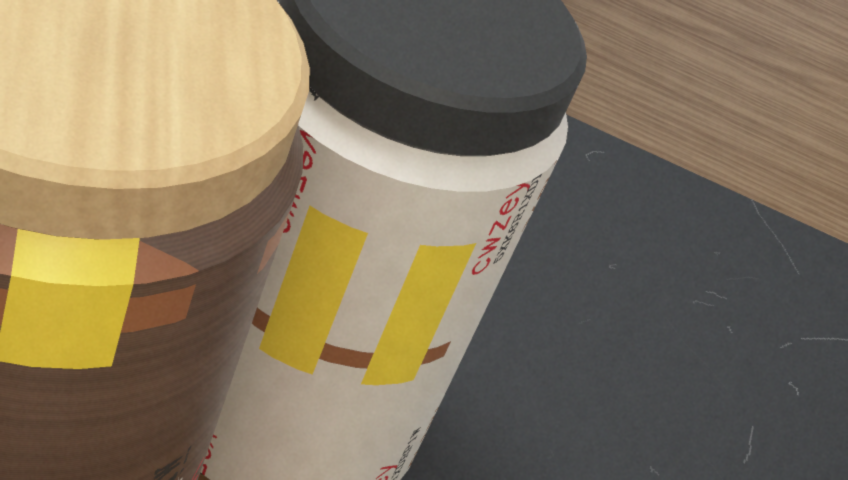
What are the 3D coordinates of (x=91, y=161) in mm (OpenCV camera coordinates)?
(-52, -12, 237)

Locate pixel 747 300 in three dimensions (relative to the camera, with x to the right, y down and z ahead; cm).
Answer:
(10.4, 2.0, 49.4)

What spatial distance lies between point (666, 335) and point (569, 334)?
0.034m

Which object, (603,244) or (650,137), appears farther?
(650,137)

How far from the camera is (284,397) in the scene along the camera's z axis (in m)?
0.339

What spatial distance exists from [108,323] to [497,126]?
86mm

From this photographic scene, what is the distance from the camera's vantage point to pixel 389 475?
0.371 meters

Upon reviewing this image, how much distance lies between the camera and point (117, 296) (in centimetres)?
24.9

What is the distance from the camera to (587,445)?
0.423 meters

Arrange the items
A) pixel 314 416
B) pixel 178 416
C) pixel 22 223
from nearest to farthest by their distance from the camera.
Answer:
pixel 22 223
pixel 178 416
pixel 314 416

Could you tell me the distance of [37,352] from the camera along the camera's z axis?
0.833ft

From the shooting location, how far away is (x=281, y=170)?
0.903 ft

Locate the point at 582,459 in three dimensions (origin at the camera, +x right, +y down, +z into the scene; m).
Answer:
(0.043, 0.060, 0.418)

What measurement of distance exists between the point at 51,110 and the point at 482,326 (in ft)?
0.725

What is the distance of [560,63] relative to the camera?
1.009 feet

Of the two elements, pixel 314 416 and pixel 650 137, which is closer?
pixel 314 416

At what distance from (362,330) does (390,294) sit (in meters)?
0.012

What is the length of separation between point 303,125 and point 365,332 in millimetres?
50

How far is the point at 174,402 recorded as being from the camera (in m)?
0.281

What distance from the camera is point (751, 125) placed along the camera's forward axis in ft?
5.727

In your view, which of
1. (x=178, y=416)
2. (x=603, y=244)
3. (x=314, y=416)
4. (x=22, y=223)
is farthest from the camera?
(x=603, y=244)

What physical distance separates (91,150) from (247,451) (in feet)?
0.429

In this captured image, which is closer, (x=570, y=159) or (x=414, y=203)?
(x=414, y=203)
